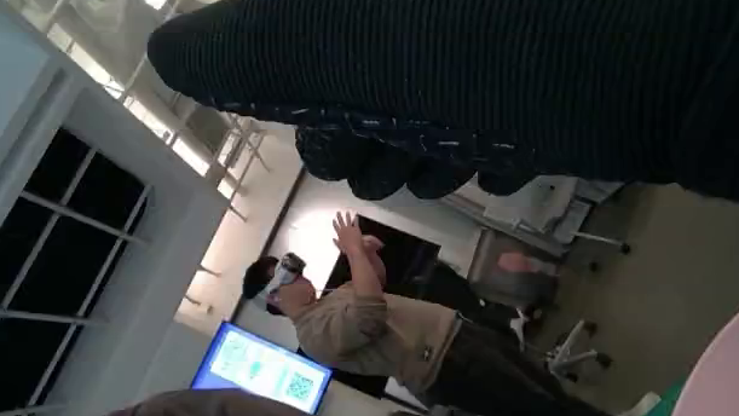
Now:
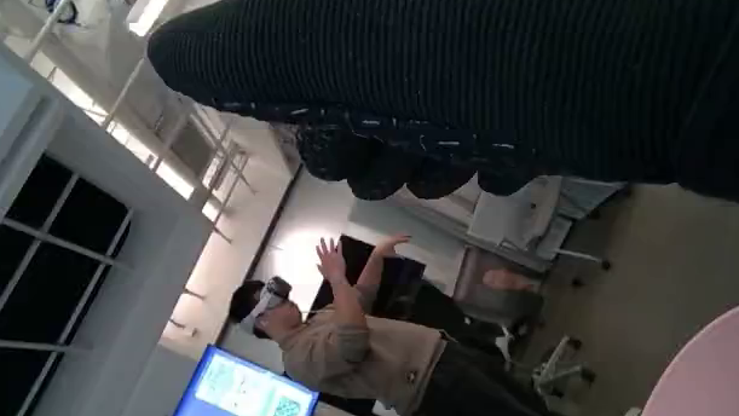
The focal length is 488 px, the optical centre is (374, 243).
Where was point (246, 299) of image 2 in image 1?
[260, 275]
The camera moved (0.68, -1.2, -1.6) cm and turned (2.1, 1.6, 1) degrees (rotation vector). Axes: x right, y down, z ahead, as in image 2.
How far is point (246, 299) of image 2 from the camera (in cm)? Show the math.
Same point in image 1: (260, 275)
Lens distortion: small
Without the rotation = (260, 275) rotated by (-2.1, -1.6, -1) degrees = (246, 295)
Disparity in y = 295 − 299 = -4 px, too small to triangulate
Estimated depth ≈ 163.3 cm
